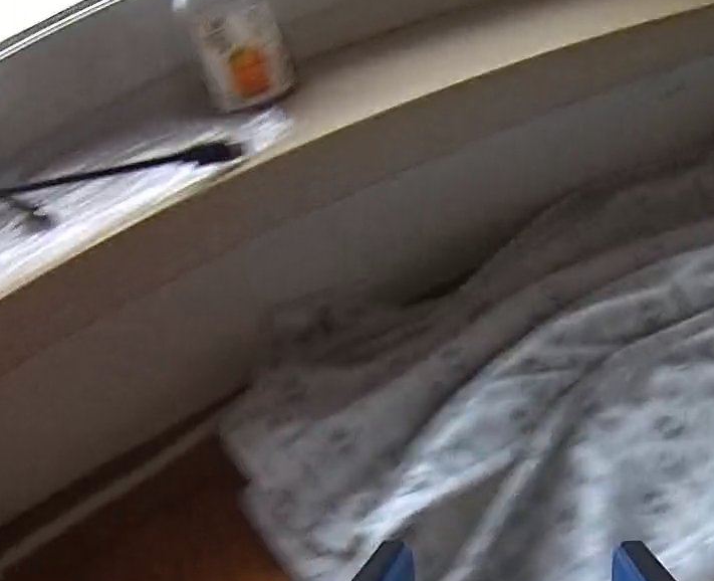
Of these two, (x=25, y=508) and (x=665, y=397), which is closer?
(x=665, y=397)

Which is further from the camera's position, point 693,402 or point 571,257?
point 571,257

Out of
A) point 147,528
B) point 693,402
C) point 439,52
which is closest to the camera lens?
point 693,402

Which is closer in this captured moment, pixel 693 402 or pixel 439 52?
pixel 693 402

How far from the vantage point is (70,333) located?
280mm

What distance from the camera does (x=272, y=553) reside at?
0.863 feet

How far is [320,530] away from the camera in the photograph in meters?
0.255

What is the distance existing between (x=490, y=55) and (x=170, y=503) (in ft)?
0.773

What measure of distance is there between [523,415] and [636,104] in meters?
0.209

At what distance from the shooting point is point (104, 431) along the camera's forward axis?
33.7 centimetres

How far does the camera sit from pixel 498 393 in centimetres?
27.6

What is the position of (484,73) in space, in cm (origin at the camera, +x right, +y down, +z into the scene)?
(5.0, -9.1, 30.3)

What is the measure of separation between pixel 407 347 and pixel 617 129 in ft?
0.586

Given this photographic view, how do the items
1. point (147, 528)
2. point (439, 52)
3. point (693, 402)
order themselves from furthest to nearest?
point (439, 52), point (147, 528), point (693, 402)

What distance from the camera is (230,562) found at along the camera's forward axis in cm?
26.8

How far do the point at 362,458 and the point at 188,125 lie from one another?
0.564ft

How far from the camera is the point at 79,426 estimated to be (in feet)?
1.088

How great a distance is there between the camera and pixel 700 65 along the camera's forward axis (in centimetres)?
38.8

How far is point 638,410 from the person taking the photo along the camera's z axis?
253 millimetres

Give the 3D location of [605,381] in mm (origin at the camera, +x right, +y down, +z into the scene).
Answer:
(91, 33, 266)

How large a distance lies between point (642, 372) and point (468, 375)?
0.218 feet

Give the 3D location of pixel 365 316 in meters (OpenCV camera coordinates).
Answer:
(0.004, 0.012, 0.345)

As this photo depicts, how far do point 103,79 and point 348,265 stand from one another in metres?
0.166
